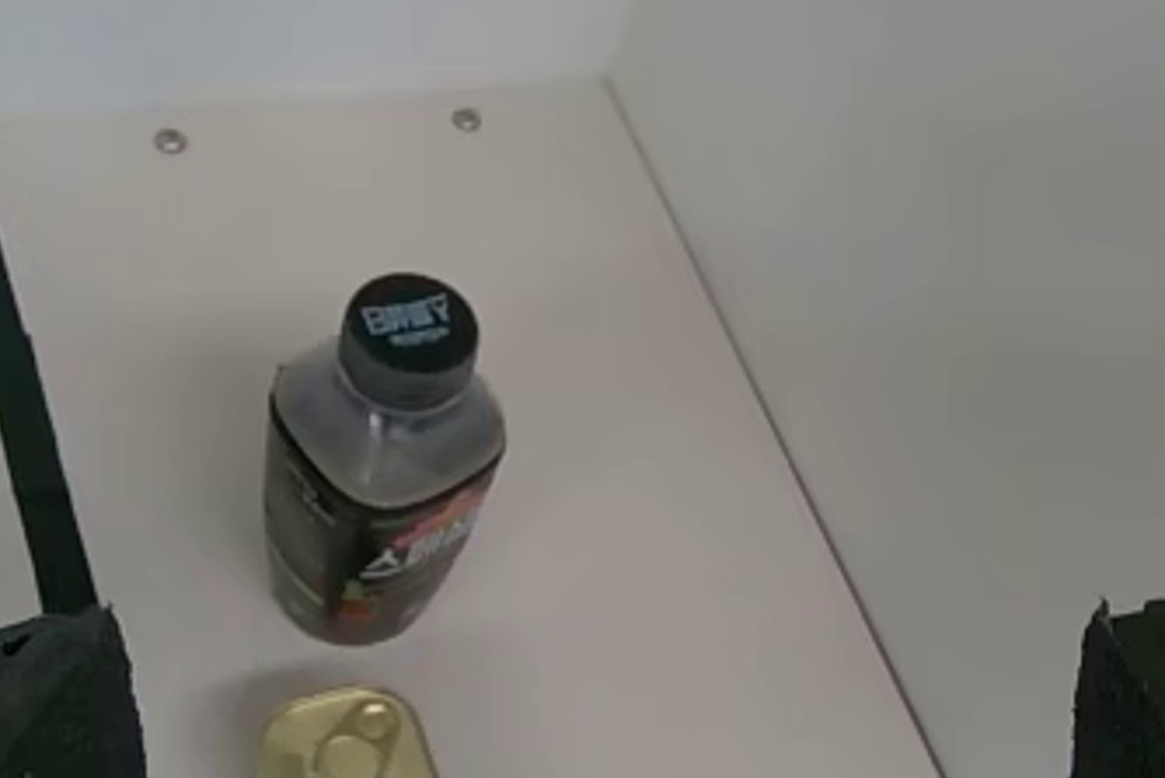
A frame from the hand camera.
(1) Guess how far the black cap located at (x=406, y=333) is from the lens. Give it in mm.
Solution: 404 millimetres
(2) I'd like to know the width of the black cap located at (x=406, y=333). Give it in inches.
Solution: 1.5 inches
